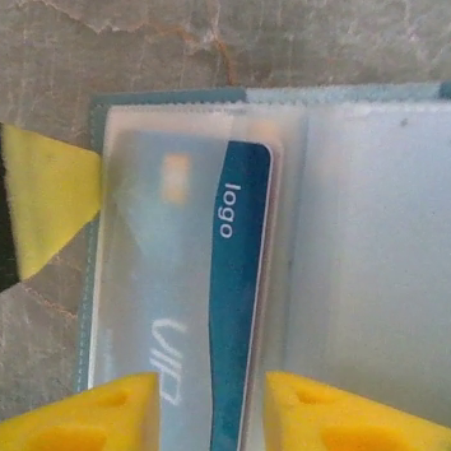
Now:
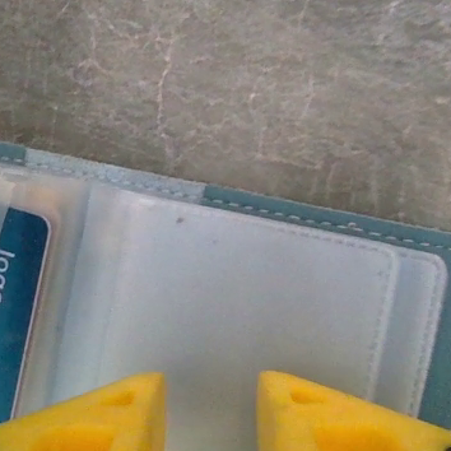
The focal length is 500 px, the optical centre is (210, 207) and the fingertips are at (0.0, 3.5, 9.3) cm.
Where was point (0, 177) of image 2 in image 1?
[221, 114]
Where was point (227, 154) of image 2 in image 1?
out of view
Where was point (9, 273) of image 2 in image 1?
[237, 205]
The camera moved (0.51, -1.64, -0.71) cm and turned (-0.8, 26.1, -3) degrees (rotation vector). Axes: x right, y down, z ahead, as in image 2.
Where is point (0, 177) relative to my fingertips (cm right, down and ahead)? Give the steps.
In image 1: (221, 114)
Lens distortion: small
With the camera's turn undone = (221, 114) rotated by (0.8, -26.1, 3) degrees = (-16, 91)
Disparity in y = 91 − 177 = -86 px
Pixels from centre = 91 − 207 = -116 px
Depth = (focal length × move down − pixels from centre × move ahead) ÷ disparity = (500 × (-1.64) − (-116) × (-0.71)) ÷ (-86) = (-820 − 82.36) ÷ (-86) = -902.36 ÷ (-86) = 10.5 cm
Right of the camera = (x − centre x) × depth ÷ focal length = (0 − 210) × 10.5 ÷ 500 = -4.4 cm
Down from the camera = (y − centre y) × depth ÷ focal length = (177 − 207) × 10.5 ÷ 500 = -0.6 cm
From the fingertips = (right, down, depth) − fingertips = (-4.4, -0.6, 10.5) − (0.0, 3.5, 9.3) = (-4.4, -4.1, 1.2) cm
Is that point where the fingertips would close? no
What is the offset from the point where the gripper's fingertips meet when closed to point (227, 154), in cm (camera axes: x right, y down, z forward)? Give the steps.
In image 1: out of view, so can't triangulate
Estimated depth ≈ 10.2 cm
Right of the camera = (x − centre x) × depth ÷ focal length = (227 − 210) × 10.2 ÷ 500 = 0.3 cm
Down from the camera = (y − centre y) × depth ÷ focal length = (154 − 207) × 10.2 ÷ 500 = -1.1 cm
From the fingertips = (right, down, depth) − fingertips = (0.3, -1.1, 10.2) − (0.0, 3.5, 9.3) = (0.3, -4.6, 0.9) cm
Is that point where the fingertips would close? no
